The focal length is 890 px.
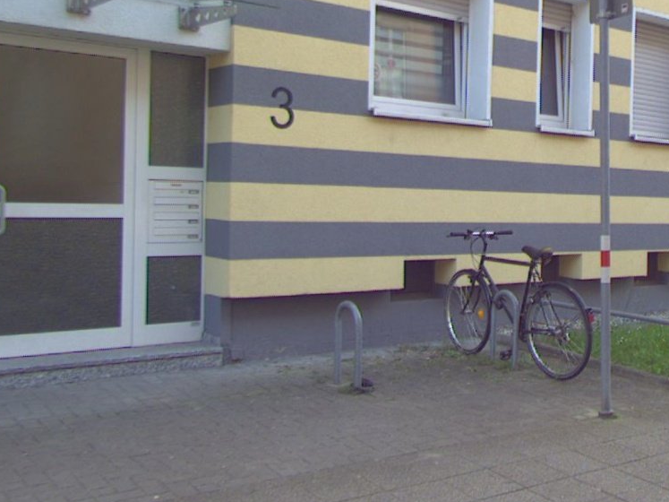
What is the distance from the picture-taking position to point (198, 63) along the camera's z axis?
7.08 metres

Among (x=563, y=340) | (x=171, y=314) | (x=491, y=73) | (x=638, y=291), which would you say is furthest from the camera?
(x=638, y=291)

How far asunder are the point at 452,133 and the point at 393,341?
1.82 m

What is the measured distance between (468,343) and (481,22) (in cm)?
288

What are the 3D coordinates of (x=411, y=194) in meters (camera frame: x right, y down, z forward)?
(0.66, -0.46, 7.59)

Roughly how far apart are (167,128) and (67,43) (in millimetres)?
878

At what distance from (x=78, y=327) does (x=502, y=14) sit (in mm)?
4347

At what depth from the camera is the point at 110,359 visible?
21.5 feet

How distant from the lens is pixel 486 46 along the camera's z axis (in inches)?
312

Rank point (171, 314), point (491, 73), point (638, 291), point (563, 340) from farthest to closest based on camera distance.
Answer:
point (638, 291) > point (491, 73) > point (171, 314) > point (563, 340)

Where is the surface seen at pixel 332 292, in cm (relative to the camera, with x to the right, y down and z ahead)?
(0, 32, 743)

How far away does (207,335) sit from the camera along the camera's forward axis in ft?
23.5

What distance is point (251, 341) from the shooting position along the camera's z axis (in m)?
7.10

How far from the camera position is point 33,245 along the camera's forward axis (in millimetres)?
6482

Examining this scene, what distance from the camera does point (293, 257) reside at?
23.2 feet

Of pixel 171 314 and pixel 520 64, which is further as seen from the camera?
pixel 520 64

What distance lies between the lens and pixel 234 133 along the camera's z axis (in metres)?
6.76

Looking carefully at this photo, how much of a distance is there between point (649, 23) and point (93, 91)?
18.9 ft

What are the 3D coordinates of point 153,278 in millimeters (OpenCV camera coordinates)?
(-1305, 188, 7035)

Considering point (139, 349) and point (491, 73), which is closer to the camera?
point (139, 349)

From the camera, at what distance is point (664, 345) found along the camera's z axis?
7029 mm

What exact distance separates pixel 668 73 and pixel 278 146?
5.08m

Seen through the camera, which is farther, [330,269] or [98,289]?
[330,269]
